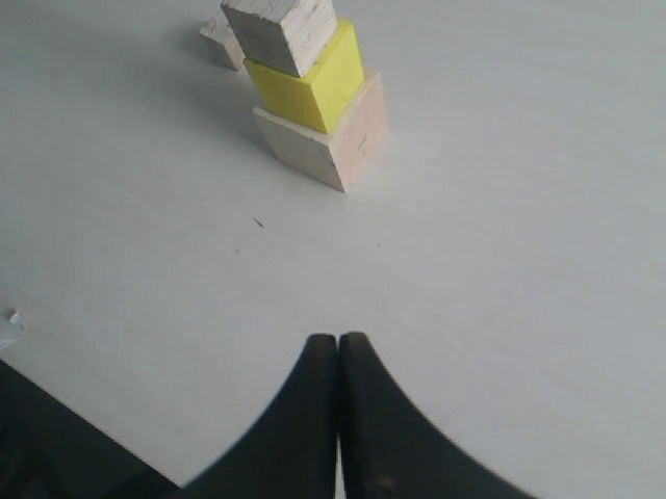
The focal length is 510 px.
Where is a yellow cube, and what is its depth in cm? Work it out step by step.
Pixel: (313, 101)
Opposite edges: (266, 105), (361, 64)
Apparent span = √((361 − 266)² + (105 − 64)²) = 103 px
Actual span ≈ 8.1 cm
Depth = focal length × actual span ÷ apparent span = 510 × 8.1 ÷ 103 = 40.1 cm
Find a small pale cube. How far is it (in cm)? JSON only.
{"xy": [221, 38], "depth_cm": 53.3}
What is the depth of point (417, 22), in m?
0.536
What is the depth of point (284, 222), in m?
0.470
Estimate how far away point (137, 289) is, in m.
0.473
